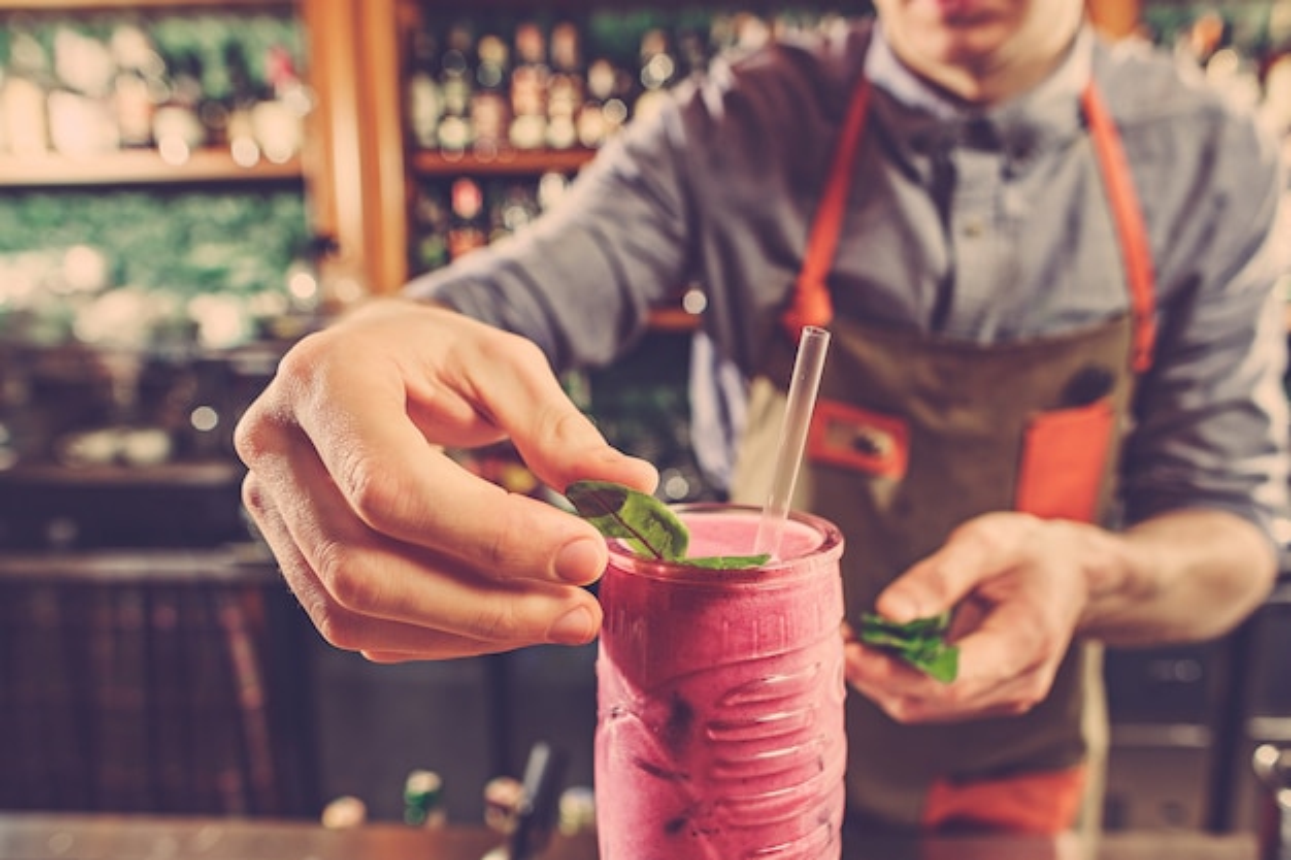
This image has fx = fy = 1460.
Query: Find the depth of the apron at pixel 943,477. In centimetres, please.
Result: 105.5 centimetres.
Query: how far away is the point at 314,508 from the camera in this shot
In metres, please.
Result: 0.605 metres.
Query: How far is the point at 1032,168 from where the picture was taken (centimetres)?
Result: 107.1 centimetres.
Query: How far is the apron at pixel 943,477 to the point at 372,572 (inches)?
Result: 22.5 inches.
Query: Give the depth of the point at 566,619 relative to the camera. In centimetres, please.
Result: 58.0 centimetres.
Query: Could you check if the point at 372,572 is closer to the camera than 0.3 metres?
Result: No.
